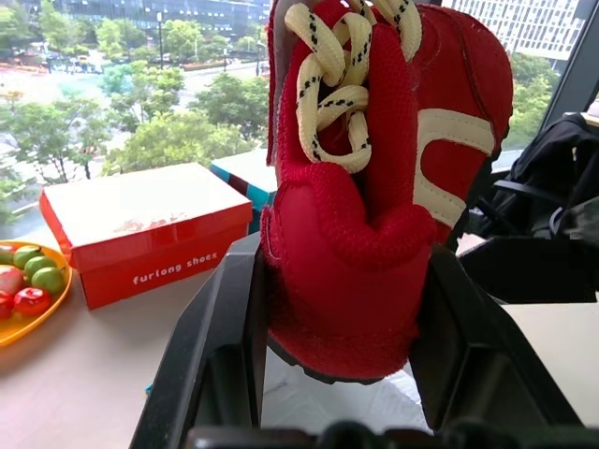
Estimate depth: the point at x=284, y=110. Measure in centimetres. Number only.
8.1
Determine whether the red box @ x=141, y=228 is positioned at a distance of less than 89 centimetres from the camera.
Yep
Need depth of the point at x=352, y=171 from the camera. Measure in centimetres. Number only.
7.7
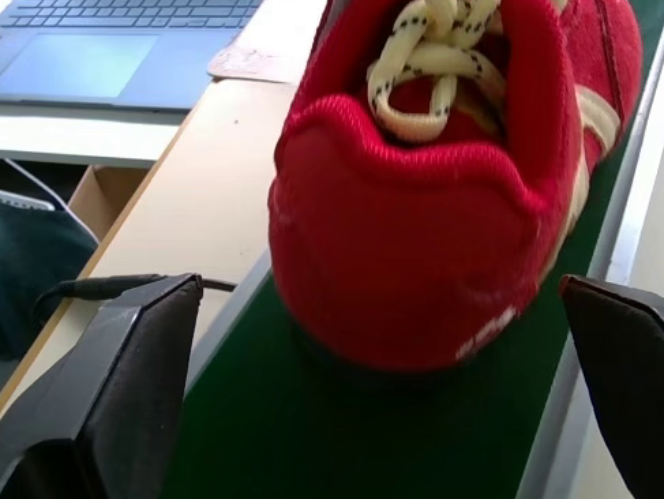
Estimate depth: the red shoe @ x=447, y=171. Measure in centimetres. Number only.
8.7
Determine whether the point at x=64, y=316 is positioned at a distance of less than 52 centimetres from the camera.
Yep
Need depth of the point at x=86, y=352 from the camera. Measure in centimetres. Number only.
7.0
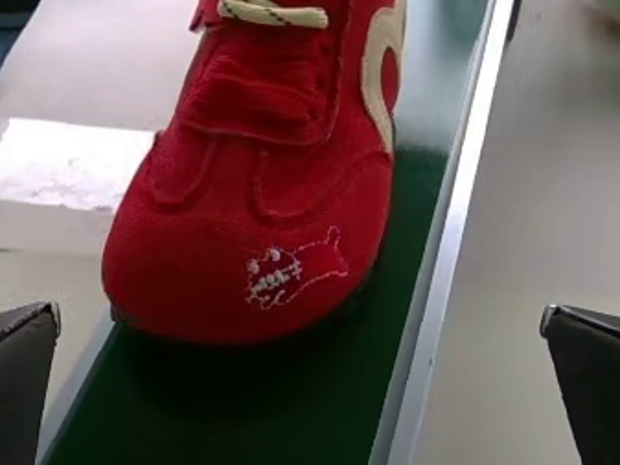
Estimate depth: the point at x=374, y=168. Measure in centimetres. Number only.
18.9
Determine whether the bright red shoe @ x=273, y=127 is positioned at a distance of less than 10 centimetres from the camera.
Nope
Need depth of the point at x=374, y=129 from the camera. Measure in centimetres. Number only.
19.4
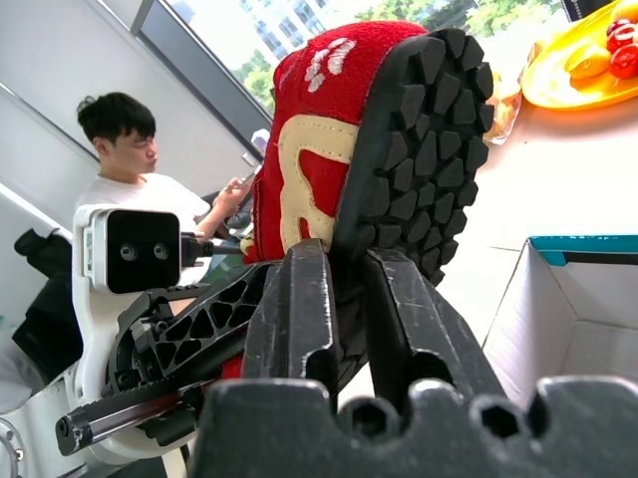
Estimate depth: the point at x=474, y=371. Measure in centimetres. Number only.
6.0
Determine whether the point at x=606, y=29 is positioned at a distance of less than 30 centimetres from the camera.
Nope
Need depth of the point at x=593, y=249 from the camera. Measure in centimetres. Number only.
22.8
